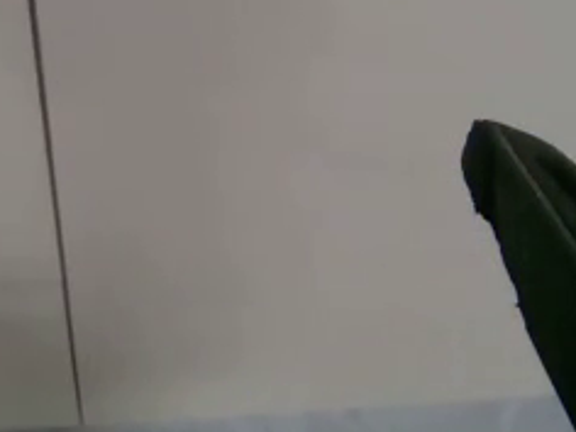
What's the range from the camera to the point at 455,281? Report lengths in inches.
approximately 24.7 inches
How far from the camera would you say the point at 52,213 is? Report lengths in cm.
approximately 44.4 centimeters
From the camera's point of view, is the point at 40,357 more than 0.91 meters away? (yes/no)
no
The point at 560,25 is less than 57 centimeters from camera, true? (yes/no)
yes
